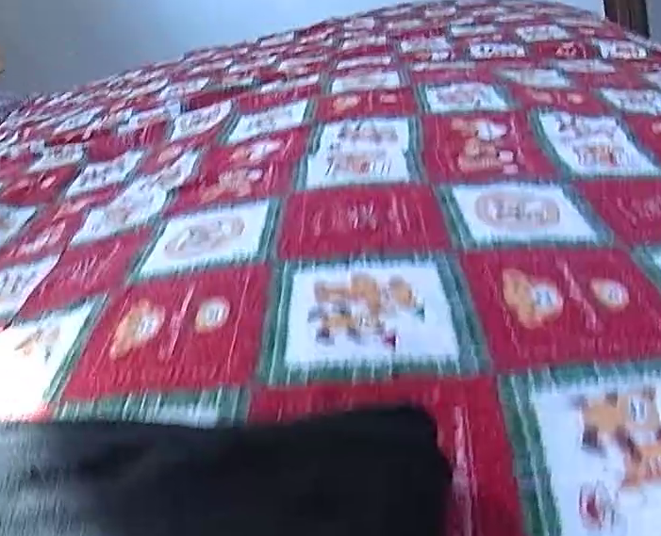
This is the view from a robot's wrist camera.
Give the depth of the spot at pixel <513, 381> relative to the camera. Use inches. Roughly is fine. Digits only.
8
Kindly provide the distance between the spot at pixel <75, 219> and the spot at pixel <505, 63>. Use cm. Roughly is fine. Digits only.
55
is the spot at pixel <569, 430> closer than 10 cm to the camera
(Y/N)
N
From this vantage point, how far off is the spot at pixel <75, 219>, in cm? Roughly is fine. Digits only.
48
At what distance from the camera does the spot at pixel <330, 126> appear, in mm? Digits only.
517
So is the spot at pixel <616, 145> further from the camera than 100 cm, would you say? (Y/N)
N
